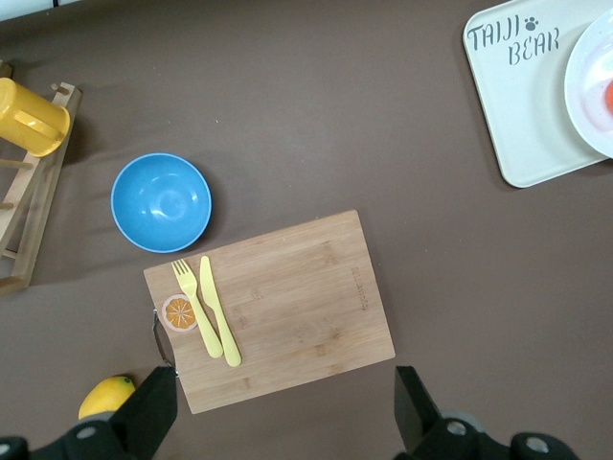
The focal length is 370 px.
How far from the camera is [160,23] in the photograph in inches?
20.82

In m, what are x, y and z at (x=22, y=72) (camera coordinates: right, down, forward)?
(-0.411, -0.232, 0.528)

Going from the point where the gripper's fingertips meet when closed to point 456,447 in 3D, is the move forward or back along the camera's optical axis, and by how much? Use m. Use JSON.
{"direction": "back", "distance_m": 0.068}

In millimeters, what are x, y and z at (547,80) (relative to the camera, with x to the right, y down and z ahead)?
(358, -232, 554)

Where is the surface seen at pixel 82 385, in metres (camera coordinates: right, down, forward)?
(-0.353, 0.236, 0.572)

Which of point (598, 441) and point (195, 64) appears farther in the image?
point (598, 441)

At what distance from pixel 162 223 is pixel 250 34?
303 mm

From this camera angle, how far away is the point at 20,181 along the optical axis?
0.483 metres

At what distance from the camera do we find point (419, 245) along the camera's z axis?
0.570 metres

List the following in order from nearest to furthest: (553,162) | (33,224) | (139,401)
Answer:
(139,401) → (33,224) → (553,162)

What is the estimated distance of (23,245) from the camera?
53.2 centimetres

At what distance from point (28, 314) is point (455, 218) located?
26.32 inches

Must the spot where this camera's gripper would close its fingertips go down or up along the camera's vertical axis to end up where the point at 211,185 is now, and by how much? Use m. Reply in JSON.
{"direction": "up", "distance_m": 0.135}

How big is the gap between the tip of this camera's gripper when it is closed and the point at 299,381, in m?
0.439

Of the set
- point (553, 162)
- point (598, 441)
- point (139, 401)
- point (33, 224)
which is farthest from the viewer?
point (598, 441)

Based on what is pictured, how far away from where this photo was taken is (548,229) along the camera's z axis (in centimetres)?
57.5

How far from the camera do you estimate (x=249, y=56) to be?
1.762 feet

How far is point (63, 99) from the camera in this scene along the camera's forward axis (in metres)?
0.507

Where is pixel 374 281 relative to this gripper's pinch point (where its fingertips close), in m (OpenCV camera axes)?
(0.107, 0.009, 0.396)

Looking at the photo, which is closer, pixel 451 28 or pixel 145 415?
pixel 145 415

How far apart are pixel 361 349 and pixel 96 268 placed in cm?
42.1

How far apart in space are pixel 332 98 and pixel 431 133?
6.19 inches

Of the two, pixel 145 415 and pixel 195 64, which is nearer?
pixel 145 415

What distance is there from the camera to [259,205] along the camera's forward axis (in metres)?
0.557

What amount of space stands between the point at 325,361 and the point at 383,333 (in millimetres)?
99

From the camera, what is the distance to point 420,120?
55.4cm

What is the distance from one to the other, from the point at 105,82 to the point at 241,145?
0.215 metres
